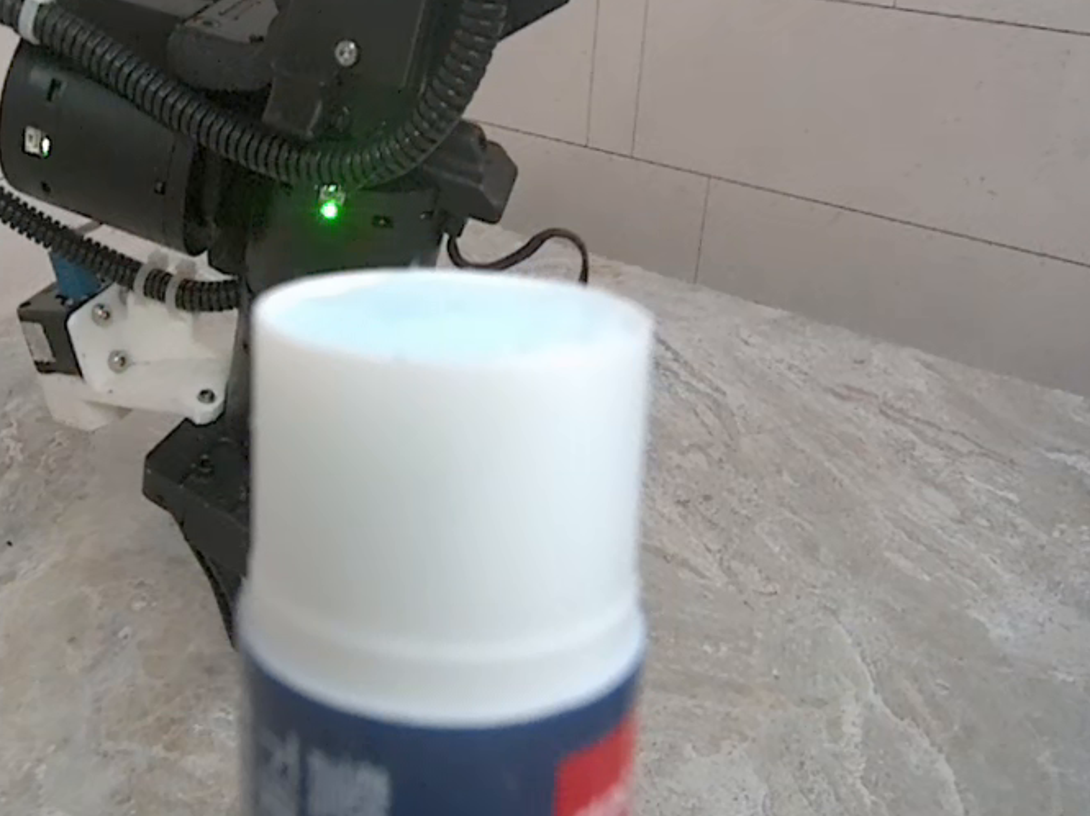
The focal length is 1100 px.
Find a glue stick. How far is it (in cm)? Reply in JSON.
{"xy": [443, 625], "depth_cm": 5.7}
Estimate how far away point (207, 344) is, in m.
0.372
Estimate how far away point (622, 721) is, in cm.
6.2
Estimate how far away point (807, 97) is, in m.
0.712
